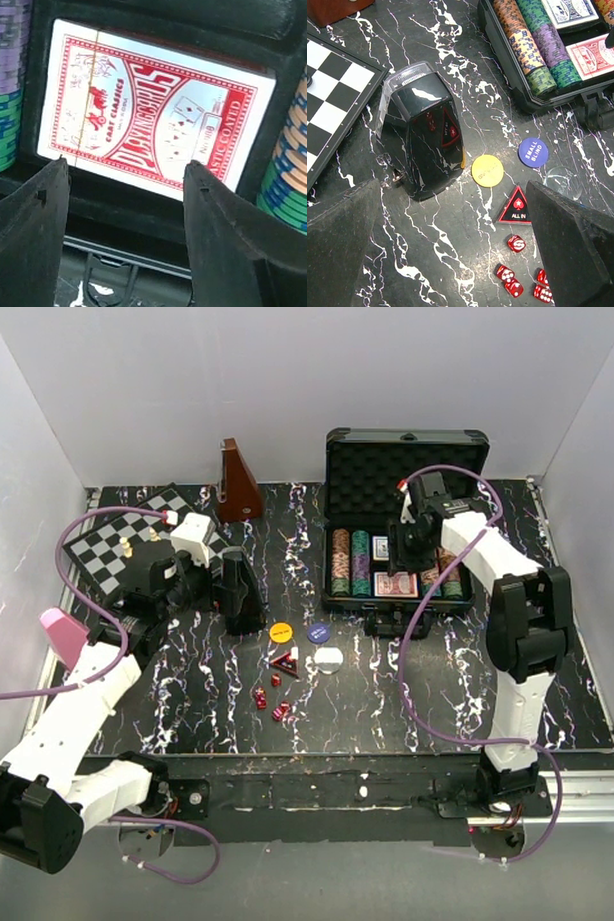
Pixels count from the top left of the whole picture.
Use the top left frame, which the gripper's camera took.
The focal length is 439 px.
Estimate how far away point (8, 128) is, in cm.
19.0
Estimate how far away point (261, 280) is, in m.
0.060
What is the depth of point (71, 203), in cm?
19.3
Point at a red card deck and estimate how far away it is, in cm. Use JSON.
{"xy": [157, 112], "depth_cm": 18.5}
